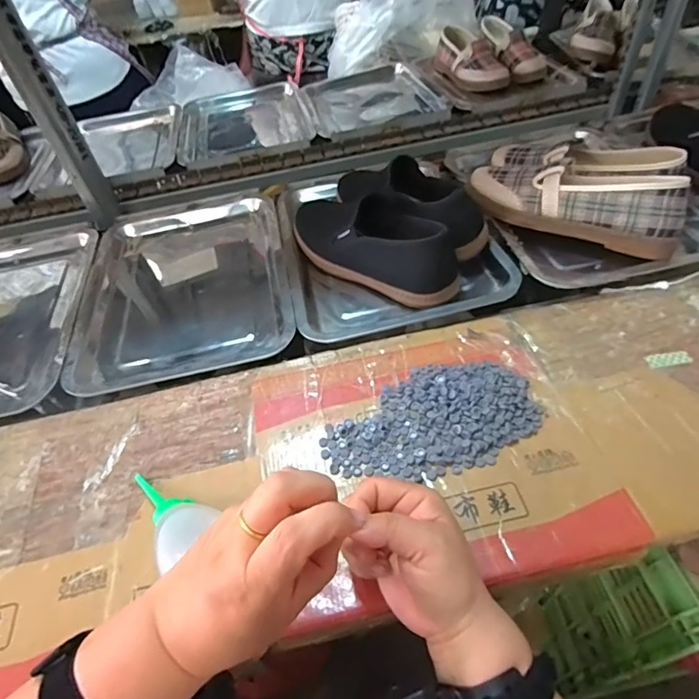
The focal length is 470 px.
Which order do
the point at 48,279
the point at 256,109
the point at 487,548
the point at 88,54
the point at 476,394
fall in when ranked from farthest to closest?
the point at 88,54 → the point at 256,109 → the point at 48,279 → the point at 476,394 → the point at 487,548

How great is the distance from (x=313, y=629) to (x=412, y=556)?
119mm

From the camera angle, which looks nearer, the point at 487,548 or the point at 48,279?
the point at 487,548

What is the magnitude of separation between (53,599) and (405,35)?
4.690 ft

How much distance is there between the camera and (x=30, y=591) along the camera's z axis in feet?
1.264

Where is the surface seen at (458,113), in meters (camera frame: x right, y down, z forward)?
(0.215, -0.466, 0.923)

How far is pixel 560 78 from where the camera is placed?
3.342ft

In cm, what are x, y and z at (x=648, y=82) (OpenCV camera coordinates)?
(54.0, -48.2, 84.5)

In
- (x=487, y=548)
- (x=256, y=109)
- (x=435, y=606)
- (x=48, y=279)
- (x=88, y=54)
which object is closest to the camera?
(x=435, y=606)

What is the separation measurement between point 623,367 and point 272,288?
0.412 metres

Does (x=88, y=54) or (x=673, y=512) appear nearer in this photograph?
(x=673, y=512)

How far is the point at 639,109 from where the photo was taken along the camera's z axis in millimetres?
857

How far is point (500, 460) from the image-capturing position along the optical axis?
1.376 ft

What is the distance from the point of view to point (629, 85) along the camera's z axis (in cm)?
90.9

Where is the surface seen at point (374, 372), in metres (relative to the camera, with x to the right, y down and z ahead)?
(0.027, 0.024, 0.498)

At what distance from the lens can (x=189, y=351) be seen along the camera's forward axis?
0.561 meters

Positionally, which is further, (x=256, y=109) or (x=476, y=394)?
(x=256, y=109)

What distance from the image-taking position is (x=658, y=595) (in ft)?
1.530

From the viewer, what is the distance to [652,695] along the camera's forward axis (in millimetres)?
832

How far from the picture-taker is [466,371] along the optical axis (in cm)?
47.9

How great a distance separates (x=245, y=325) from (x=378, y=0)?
112.7 cm

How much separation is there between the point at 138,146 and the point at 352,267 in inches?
36.61

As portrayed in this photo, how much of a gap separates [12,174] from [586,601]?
1306 millimetres
